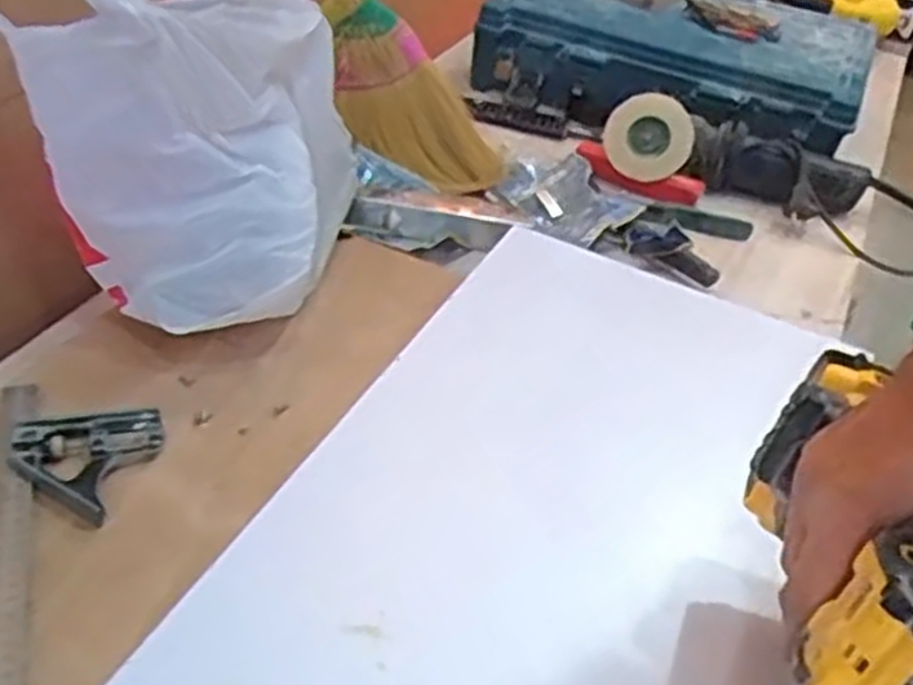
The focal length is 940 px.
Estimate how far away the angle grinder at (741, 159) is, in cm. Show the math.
Edges: (603, 125), (852, 209)
Actual span ≈ 29.9 cm
Span in the image = √((852 − 603)² + (209 − 125)²) = 263 px
Distance = focal length × actual span / span in the image = 940 × 29.9 / 263 = 106.9 cm
